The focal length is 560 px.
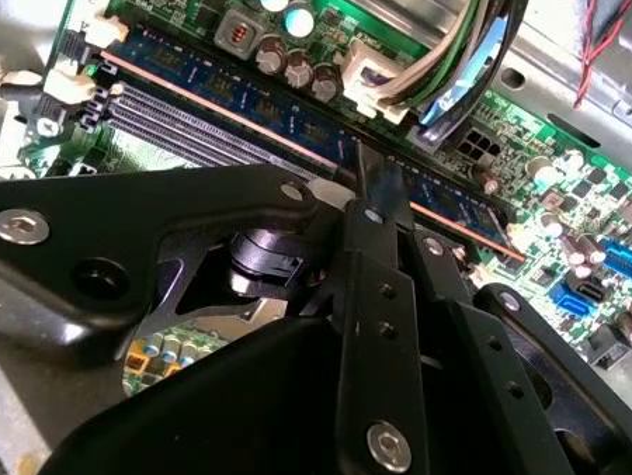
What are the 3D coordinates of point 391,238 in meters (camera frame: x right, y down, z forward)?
(0.016, 0.000, 0.120)

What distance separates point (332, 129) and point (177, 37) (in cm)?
5.3

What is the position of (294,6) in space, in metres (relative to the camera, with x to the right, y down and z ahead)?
(-0.006, -0.064, 0.150)

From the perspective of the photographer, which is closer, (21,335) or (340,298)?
(21,335)

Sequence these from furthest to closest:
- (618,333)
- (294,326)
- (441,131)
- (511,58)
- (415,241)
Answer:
1. (618,333)
2. (511,58)
3. (441,131)
4. (415,241)
5. (294,326)

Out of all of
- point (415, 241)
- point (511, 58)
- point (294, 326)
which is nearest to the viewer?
point (294, 326)

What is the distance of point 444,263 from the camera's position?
0.121 metres

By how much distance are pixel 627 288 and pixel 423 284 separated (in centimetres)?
15.7

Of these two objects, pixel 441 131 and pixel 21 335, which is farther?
pixel 441 131

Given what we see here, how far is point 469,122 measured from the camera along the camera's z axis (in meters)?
0.173

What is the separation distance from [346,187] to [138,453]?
0.321 feet

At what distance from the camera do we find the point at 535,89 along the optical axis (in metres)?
0.184

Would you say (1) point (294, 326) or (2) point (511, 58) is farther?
(2) point (511, 58)

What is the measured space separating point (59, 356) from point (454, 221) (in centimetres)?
13.5

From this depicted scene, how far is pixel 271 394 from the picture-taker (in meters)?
0.074

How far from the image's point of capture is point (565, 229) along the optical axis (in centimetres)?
20.6

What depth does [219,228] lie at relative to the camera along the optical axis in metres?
0.095

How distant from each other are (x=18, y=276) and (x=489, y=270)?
165 mm

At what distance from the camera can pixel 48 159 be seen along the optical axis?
0.177 meters

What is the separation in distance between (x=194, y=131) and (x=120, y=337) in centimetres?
10.3

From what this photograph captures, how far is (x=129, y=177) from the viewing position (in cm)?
9.1

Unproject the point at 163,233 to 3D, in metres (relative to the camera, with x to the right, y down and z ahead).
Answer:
(-0.022, -0.001, 0.084)

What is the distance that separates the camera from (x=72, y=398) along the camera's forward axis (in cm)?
6.6
